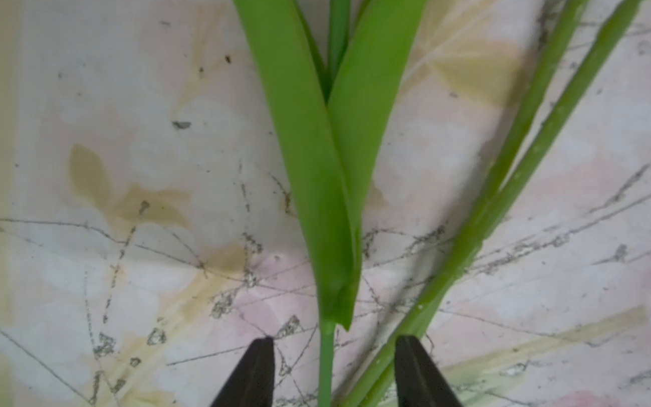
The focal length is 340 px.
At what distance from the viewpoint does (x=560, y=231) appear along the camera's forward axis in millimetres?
114

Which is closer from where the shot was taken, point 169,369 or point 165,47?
point 165,47

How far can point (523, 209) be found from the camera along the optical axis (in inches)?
4.35

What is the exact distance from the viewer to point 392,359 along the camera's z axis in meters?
0.129

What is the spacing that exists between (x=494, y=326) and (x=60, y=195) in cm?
15.5

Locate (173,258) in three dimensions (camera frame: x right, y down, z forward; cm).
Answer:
(-5.1, 1.7, 11.7)

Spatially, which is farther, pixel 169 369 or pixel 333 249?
pixel 169 369

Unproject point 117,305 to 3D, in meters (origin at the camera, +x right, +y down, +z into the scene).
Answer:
(-0.073, 0.033, 0.125)

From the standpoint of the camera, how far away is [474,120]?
9.8 centimetres

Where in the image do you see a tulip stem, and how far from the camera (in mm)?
(323, 393), 136 mm

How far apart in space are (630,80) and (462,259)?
0.228 ft

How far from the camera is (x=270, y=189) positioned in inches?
4.21

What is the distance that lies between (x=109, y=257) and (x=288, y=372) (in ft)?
0.251

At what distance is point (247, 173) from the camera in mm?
105

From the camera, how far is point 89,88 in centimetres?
9.4

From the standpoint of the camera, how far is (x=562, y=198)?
109 mm

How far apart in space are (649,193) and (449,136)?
71 mm
